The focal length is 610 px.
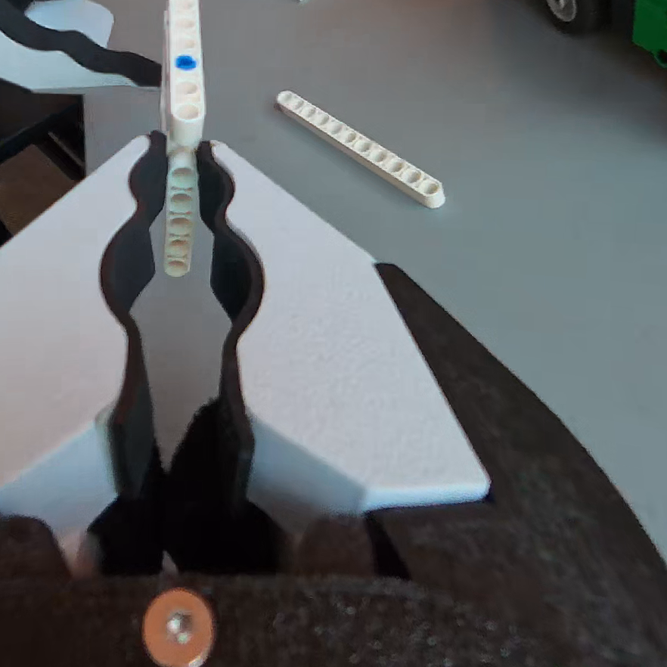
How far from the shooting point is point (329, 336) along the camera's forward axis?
8.6 cm

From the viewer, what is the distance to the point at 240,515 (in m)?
0.197

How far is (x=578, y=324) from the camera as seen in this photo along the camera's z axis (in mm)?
198

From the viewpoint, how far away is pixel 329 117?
0.242 meters

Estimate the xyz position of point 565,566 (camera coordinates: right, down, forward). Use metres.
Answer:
(0.020, 0.020, 0.070)

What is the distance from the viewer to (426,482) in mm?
73

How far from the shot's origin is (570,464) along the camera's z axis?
7.8 centimetres

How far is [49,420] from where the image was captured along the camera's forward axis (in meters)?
0.068

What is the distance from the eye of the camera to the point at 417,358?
8.6 centimetres

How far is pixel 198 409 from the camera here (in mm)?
216
